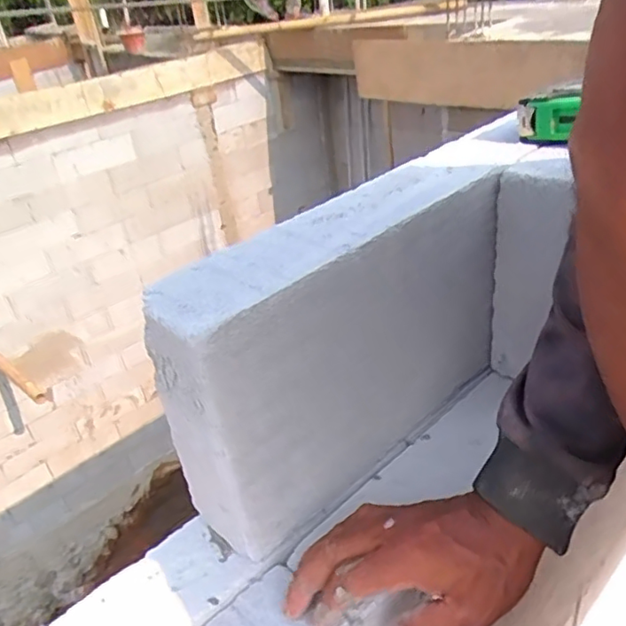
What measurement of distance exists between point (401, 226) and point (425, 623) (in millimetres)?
251

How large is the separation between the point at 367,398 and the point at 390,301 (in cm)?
7.7

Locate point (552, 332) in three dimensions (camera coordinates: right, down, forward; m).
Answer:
(0.156, 0.013, 0.382)

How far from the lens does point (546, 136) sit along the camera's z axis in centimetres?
49.4

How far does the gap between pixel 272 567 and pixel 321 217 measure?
25.3 centimetres

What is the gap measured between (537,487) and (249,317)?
19.9 cm

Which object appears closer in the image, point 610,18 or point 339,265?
point 610,18

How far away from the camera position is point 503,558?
1.142ft

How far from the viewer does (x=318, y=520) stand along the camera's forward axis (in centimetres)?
44.3

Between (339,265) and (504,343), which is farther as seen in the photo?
(504,343)

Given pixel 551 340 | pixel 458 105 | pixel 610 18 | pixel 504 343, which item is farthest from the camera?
pixel 458 105

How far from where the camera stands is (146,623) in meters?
0.392

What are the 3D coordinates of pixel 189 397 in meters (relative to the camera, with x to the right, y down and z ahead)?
(-0.074, 0.051, 0.352)

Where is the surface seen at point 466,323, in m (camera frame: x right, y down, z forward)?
(0.133, 0.009, 0.509)

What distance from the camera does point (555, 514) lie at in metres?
0.353

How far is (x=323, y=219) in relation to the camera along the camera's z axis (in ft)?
1.383

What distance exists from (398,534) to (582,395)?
5.41 inches

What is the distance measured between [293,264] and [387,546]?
0.182 metres

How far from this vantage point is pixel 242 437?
36.1cm

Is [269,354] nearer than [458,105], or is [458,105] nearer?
[269,354]

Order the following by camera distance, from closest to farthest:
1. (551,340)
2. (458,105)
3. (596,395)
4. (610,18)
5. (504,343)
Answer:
(610,18) < (596,395) < (551,340) < (504,343) < (458,105)

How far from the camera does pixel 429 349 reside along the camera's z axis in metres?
0.482

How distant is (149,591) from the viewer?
0.410 metres
